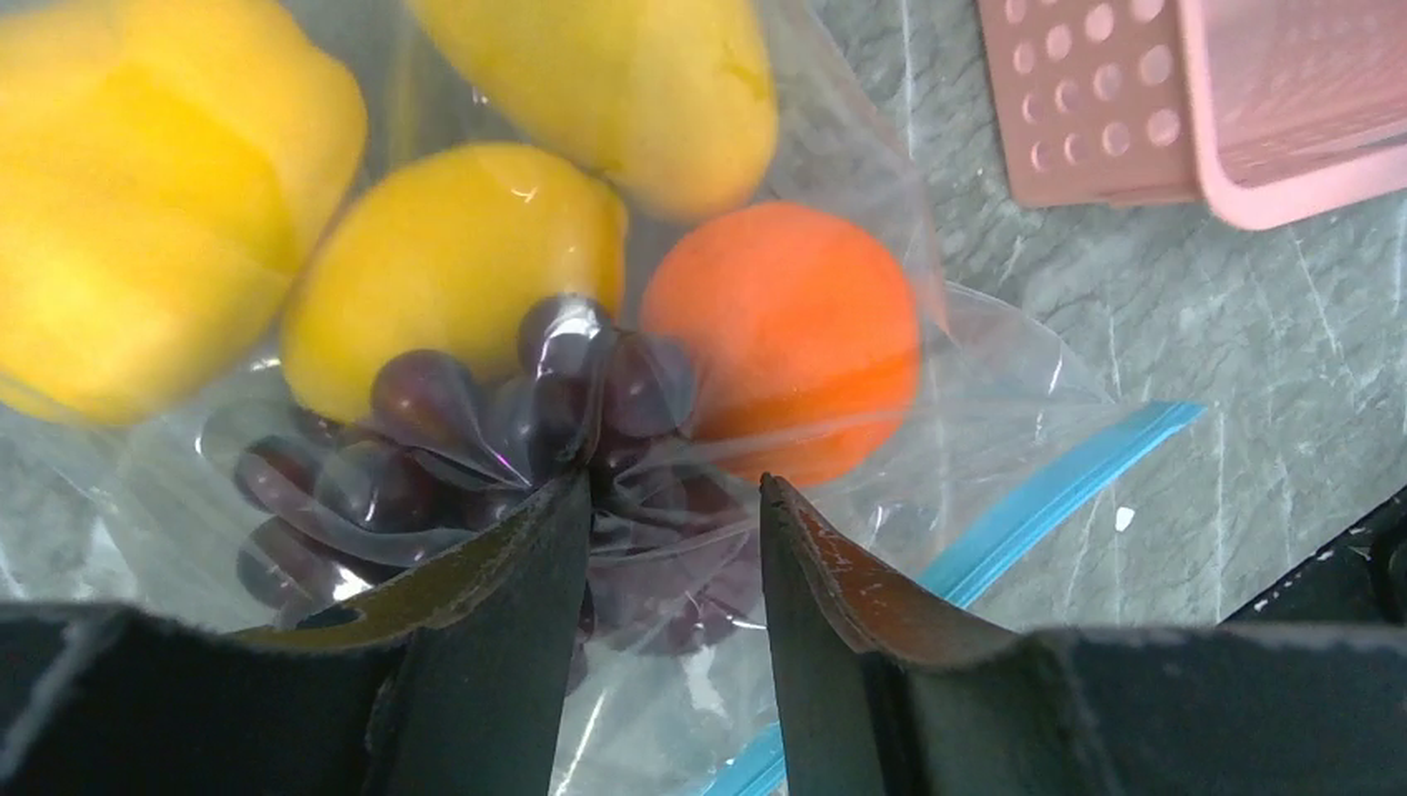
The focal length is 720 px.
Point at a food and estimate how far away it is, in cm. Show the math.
Pixel: (778, 294)
Edges: (731, 214), (854, 467)
Apparent size = sqrt((854 - 731)^2 + (467 - 214)^2) = 281 px
Real size: about 6.9 cm
Depth = focal length * real size / apparent size = 720 * 6.9 / 281 = 17.7 cm
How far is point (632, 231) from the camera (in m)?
0.18
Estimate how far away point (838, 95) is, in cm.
22.8
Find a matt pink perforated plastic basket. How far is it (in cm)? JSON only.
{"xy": [1120, 65], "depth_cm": 17.9}
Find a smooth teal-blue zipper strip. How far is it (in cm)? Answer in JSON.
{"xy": [1057, 490], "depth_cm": 19.2}
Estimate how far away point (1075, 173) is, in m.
0.21
